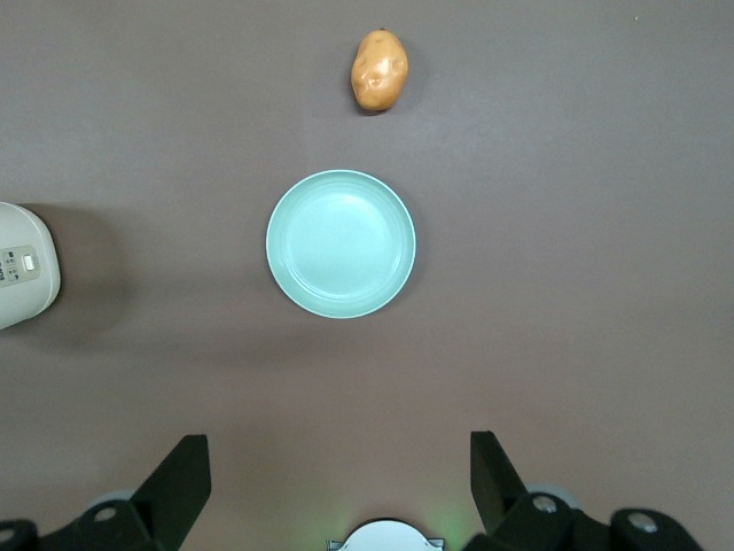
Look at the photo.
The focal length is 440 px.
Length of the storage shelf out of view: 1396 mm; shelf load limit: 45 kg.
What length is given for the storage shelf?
1396 mm
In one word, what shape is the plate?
Round
Estimate the distance that separates the spot at (26, 264) and the green plate at (341, 245). Answer in millimetres. Digits only.
389
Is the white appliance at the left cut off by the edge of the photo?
Yes, only part of it is in view.
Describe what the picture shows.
A turquoise plate and a potato sit on a plain grey-brown surface, with part of a white appliance at the left and dark gripper fingers at the bottom.
Give the depth of the green plate at (341, 245) relative to the camera. Answer in millimetres. Digits only.
598
